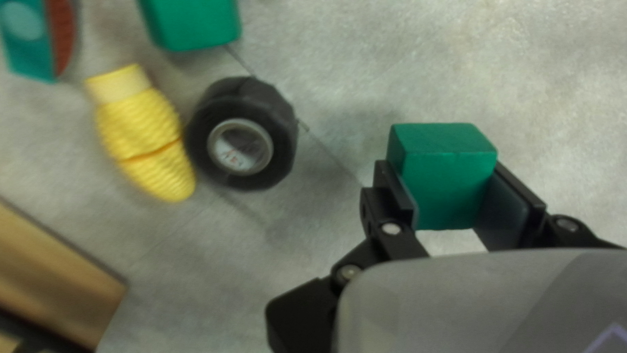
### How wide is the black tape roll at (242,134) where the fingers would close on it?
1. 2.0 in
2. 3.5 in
1. 2.0 in

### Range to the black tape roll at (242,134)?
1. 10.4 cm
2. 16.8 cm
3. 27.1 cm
2. 16.8 cm

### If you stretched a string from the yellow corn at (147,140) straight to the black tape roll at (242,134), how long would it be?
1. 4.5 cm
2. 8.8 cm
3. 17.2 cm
1. 4.5 cm

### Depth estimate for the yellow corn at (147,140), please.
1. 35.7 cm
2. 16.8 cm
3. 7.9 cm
2. 16.8 cm

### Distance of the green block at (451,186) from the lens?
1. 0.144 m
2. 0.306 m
1. 0.144 m

